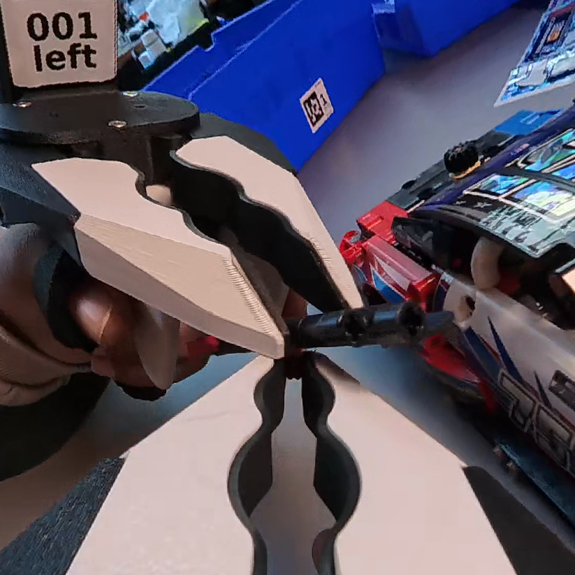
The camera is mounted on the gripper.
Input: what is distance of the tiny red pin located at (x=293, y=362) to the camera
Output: 13.0cm
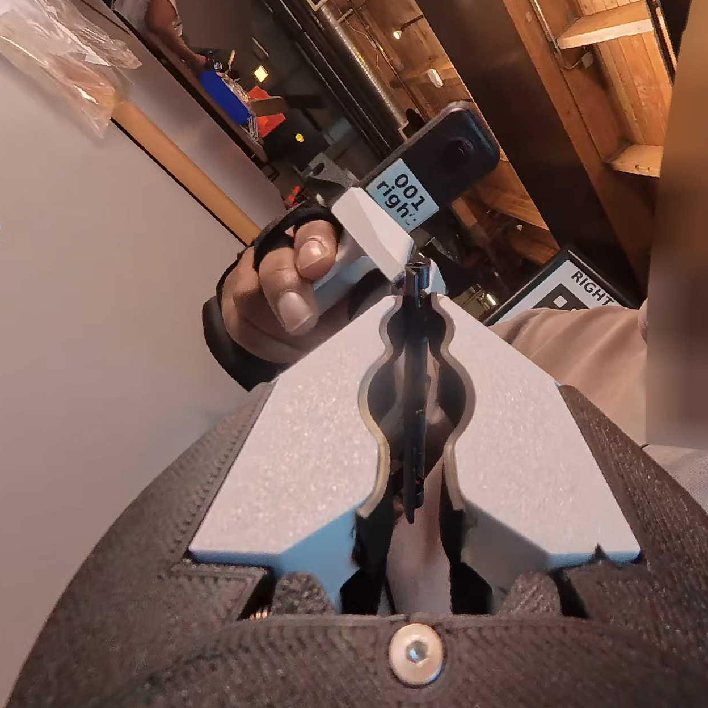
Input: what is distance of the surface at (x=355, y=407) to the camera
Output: 9.1cm
